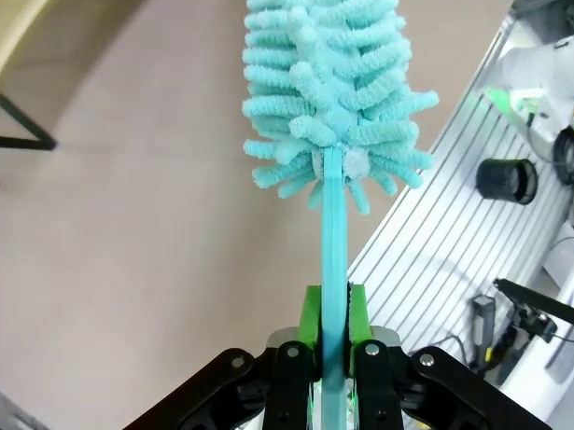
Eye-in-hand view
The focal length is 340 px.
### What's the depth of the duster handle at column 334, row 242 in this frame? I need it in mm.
129

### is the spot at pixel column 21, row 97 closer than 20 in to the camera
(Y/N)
Y

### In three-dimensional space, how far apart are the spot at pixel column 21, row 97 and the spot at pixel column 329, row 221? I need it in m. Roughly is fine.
0.41

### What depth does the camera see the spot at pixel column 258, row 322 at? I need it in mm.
395

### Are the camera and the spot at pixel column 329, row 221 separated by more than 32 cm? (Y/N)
N

